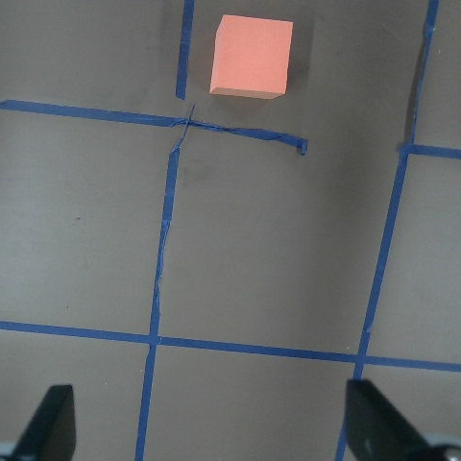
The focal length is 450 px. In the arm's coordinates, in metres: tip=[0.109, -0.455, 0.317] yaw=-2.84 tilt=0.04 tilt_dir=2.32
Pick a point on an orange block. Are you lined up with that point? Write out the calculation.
Orange block: pixel (251, 57)
Spot straight below the gripper: (182, 244)
Offset right in the image ≈ 0.061 m
Offset up in the image ≈ 0.175 m
Image right, in the arm's axes = (cos(yaw), sin(yaw)) = (cos(-2.84), sin(-2.84)) = (-0.955, -0.297)
Image up, in the arm's axes = (-sin(yaw), cos(yaw)) = (0.297, -0.955)
Move = offset right × image right + offset up × image up = 0.061 × (-0.955, -0.297) + 0.175 × (0.297, -0.955) = (-0.006, -0.185) m
New position = tip + move = (0.109, -0.455) + (-0.006, -0.185) = (0.103, -0.640) m
Length of the move = √((-0.006)² + (-0.185)²) = 0.185 m
Lined up (within 0.02 m)? 0.185 ≥ 0.02, so no
